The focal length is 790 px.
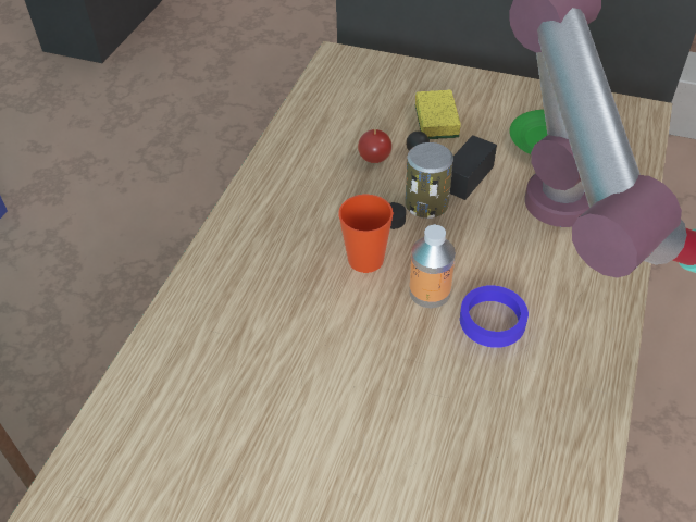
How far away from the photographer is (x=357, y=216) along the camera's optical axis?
124.5cm

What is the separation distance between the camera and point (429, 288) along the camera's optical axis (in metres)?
1.17

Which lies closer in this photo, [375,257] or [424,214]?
[375,257]

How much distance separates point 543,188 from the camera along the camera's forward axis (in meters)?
1.32

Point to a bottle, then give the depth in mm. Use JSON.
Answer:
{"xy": [432, 269], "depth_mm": 1138}

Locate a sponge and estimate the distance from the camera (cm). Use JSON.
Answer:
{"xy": [437, 114], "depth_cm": 146.8}

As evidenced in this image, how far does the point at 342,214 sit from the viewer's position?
1.21m

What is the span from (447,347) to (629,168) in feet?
1.19

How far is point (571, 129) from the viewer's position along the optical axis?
1.03m

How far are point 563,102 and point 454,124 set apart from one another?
41.3cm

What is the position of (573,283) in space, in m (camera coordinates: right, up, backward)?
(0.350, -0.035, -1.232)

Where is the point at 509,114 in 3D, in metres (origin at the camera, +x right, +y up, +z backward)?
(0.309, 0.279, -1.515)

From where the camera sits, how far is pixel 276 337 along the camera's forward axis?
1.17 meters

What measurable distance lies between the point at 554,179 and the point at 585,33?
0.835ft

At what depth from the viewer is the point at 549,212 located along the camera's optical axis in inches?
50.93

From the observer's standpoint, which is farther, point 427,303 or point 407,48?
point 407,48

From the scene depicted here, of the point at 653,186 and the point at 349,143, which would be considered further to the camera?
the point at 349,143

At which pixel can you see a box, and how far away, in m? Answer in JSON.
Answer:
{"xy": [471, 165], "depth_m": 1.340}

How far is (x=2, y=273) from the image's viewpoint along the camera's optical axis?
2.20 m

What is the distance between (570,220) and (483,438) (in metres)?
0.43
